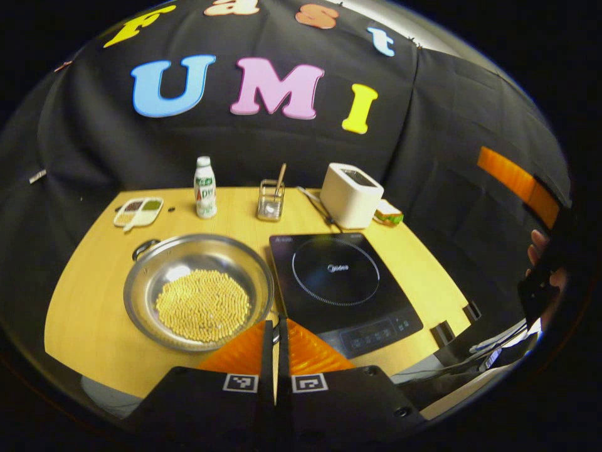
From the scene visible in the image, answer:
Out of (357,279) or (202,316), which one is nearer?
(202,316)

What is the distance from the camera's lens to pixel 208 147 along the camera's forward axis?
2.308ft

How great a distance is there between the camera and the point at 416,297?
440 mm

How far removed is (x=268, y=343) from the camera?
9.7cm

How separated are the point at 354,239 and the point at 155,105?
2.906ft

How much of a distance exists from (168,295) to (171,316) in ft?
0.181

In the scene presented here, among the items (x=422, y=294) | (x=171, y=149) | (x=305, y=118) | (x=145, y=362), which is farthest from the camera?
(x=305, y=118)

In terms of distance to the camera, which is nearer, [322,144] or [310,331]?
[310,331]

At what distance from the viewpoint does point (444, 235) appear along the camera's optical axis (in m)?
1.029

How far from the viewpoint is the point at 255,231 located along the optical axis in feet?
1.863

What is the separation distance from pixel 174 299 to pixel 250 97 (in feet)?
2.657

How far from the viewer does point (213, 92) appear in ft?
1.826

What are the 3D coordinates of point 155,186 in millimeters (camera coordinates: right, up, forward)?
(-624, 205, 694)

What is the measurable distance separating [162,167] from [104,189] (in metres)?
0.323

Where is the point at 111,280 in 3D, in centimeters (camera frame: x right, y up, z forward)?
(-43.3, -14.5, 29.2)

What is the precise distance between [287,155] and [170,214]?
22.35 inches

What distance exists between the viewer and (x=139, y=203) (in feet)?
1.774

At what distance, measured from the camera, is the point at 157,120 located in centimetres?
52.9

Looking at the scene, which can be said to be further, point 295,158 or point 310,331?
point 295,158

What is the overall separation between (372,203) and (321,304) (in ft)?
1.293

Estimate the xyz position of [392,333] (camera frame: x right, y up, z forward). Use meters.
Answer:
(0.180, -0.222, 0.297)

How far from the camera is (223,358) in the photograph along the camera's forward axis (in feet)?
0.254

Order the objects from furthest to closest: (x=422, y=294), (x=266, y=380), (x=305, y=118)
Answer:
1. (x=305, y=118)
2. (x=422, y=294)
3. (x=266, y=380)
